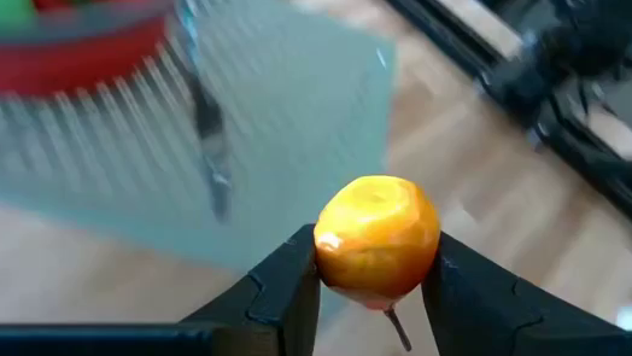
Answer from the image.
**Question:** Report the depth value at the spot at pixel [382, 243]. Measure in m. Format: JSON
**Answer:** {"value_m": 0.082}

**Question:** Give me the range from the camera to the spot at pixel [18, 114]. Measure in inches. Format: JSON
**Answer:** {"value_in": 8.7}

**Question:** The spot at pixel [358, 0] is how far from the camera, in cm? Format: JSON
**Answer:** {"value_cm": 61.9}

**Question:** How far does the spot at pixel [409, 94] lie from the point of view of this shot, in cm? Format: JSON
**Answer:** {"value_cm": 53.6}

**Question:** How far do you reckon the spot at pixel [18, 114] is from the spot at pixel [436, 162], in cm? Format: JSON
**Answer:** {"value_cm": 41.3}

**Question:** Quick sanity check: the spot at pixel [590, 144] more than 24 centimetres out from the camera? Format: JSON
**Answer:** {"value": true}

